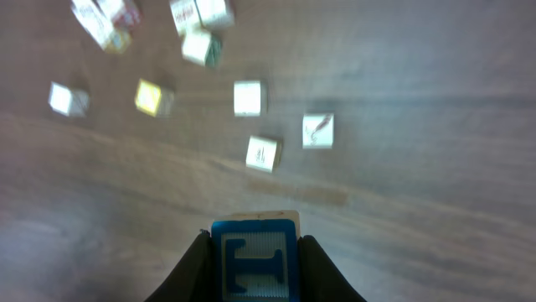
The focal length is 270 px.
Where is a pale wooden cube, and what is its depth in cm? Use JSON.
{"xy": [316, 122], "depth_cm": 27.5}
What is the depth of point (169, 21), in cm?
33.9
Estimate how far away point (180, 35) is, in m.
0.34
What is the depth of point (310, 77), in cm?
30.2
